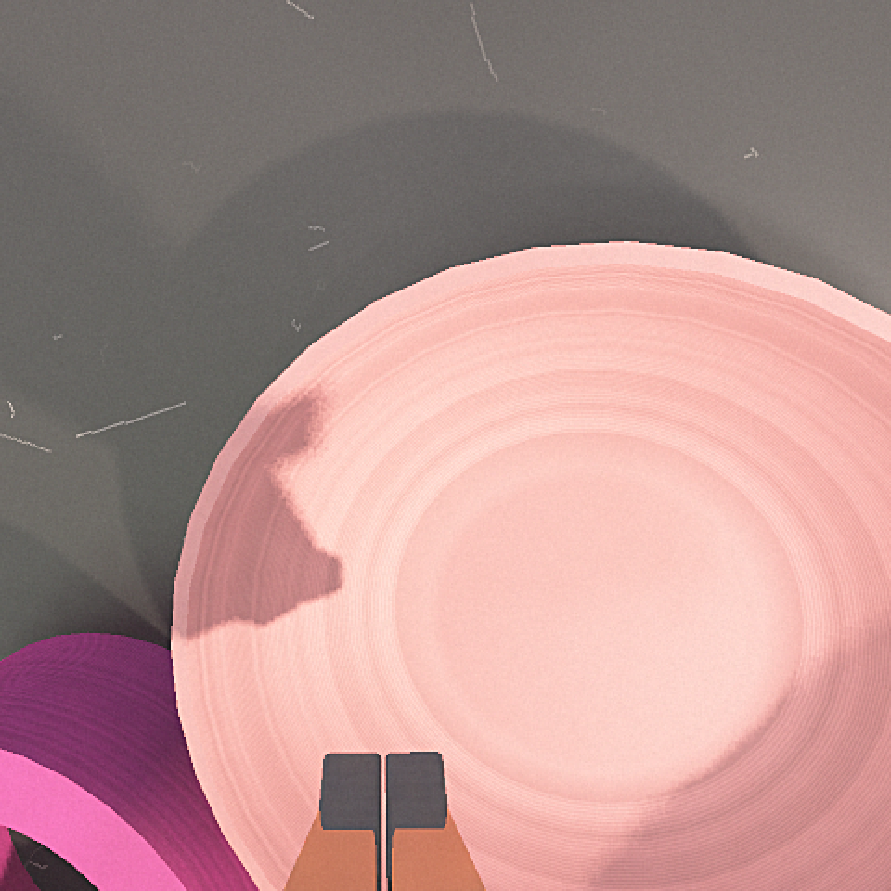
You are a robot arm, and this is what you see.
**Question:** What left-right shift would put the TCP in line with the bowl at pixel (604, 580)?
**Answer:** 4.4 cm right

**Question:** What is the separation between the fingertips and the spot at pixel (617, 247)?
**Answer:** 9.1 cm

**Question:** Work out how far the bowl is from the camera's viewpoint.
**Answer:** 16.0 cm

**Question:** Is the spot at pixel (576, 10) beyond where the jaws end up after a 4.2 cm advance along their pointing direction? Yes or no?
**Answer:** Yes

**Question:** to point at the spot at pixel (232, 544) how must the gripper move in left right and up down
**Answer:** 2.8 cm left / 2.8 cm up

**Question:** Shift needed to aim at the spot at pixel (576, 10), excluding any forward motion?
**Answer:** 3.5 cm right / 12.1 cm up

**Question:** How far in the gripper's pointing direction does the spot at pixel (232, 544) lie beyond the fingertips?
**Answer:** 2.7 cm

